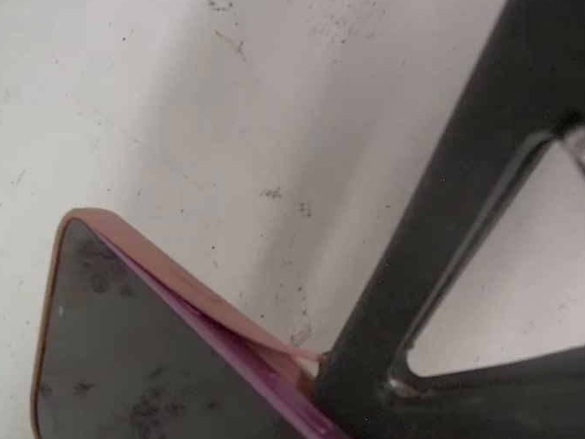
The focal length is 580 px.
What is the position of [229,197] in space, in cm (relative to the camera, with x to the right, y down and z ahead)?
(-2.8, -0.8, 27.0)

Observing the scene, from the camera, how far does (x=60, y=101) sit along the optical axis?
32.2 centimetres

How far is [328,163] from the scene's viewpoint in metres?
0.258

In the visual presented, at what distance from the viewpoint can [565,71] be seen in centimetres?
6.7

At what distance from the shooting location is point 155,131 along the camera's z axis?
0.295m

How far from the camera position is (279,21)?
0.953 feet

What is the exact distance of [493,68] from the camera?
0.240 ft

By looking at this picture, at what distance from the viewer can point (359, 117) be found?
26.1 cm

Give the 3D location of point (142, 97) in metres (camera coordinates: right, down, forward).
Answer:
(-0.074, -0.055, 0.304)

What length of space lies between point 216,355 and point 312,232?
0.441 ft

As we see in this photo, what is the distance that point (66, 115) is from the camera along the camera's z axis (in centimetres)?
31.8

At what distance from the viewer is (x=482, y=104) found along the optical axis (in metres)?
0.075

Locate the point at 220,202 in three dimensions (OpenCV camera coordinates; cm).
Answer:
(-3.2, -0.6, 27.0)
